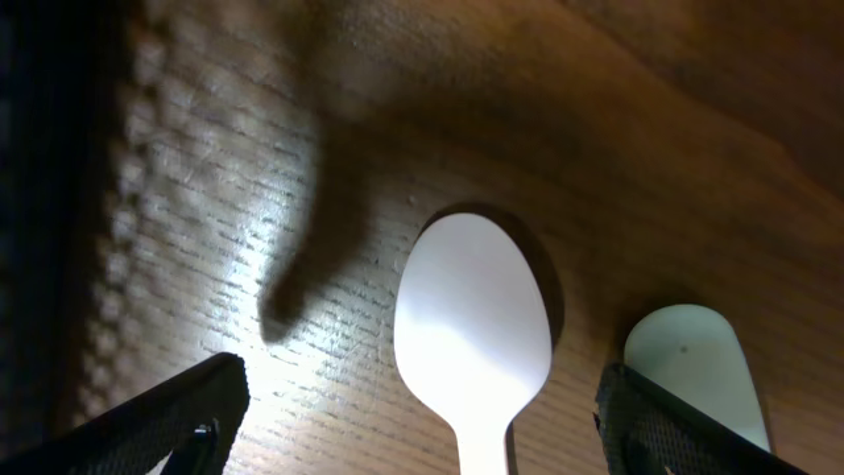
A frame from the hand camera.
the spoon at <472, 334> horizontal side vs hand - right
